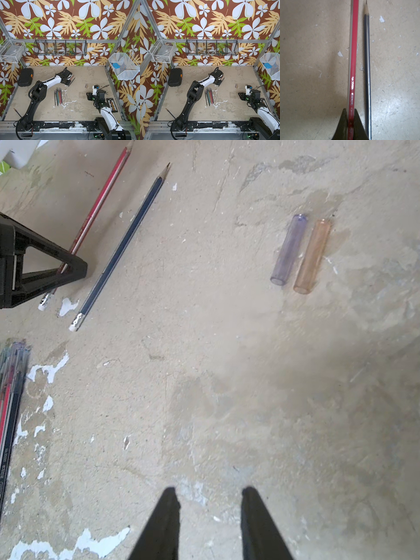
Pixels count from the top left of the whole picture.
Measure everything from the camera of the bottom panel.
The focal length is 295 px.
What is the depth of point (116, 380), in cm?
25.0
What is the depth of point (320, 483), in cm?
15.4
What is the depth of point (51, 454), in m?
0.262
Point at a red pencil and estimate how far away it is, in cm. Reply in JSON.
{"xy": [102, 198], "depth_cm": 33.7}
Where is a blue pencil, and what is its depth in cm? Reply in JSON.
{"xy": [125, 239], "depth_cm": 29.7}
